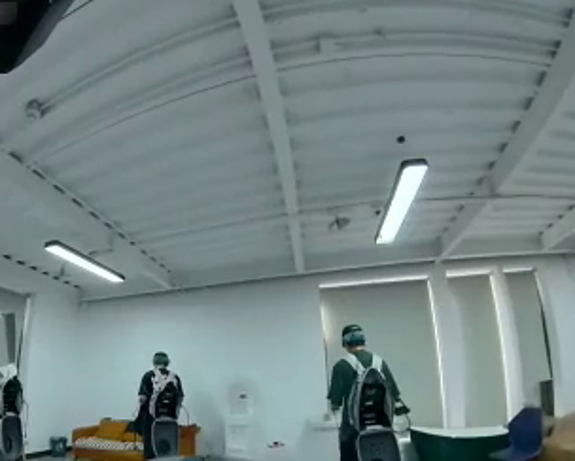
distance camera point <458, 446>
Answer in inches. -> About 87.2 inches.
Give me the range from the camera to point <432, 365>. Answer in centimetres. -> Roughly 329.0 centimetres.
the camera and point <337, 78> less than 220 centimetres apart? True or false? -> True
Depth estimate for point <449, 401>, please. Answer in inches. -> It's about 118.9 inches away.
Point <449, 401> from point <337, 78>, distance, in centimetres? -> 352.9 centimetres or so.
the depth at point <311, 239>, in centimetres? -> 336.4 centimetres from the camera.
